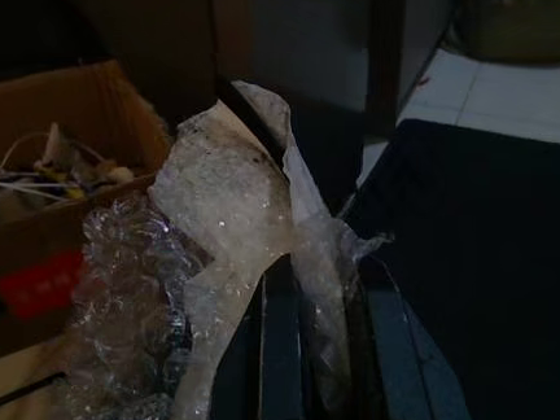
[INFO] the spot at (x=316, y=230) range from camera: 10.2 cm
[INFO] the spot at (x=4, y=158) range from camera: 71.6 cm
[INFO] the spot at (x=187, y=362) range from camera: 12.7 cm
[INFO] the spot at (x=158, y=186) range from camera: 13.8 cm
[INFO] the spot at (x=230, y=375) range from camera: 7.4 cm
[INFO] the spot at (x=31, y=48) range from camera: 80.5 cm
